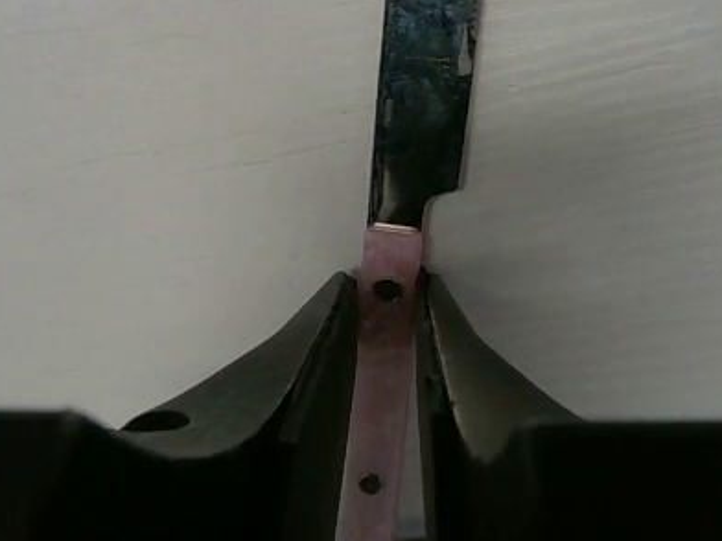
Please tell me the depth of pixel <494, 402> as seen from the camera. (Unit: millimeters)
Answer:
84 mm
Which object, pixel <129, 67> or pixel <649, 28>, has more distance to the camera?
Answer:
Pixel <129, 67>
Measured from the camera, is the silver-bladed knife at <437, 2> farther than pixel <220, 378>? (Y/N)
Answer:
Y
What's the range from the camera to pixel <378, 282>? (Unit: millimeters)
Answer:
144 mm
